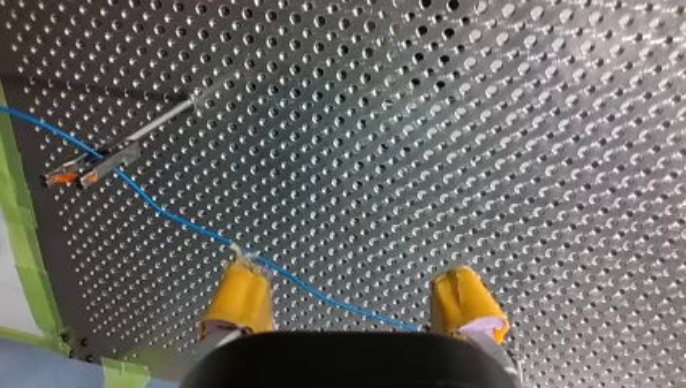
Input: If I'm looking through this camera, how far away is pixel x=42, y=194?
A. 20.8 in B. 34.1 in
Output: A. 20.8 in
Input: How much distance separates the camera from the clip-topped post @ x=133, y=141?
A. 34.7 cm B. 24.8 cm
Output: A. 34.7 cm
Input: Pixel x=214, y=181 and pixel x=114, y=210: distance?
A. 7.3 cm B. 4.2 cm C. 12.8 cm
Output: C. 12.8 cm
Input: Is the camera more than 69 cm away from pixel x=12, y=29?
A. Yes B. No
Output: B. No
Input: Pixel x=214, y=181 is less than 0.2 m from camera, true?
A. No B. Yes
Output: A. No
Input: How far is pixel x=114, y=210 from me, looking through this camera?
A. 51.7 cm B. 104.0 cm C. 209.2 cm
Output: A. 51.7 cm
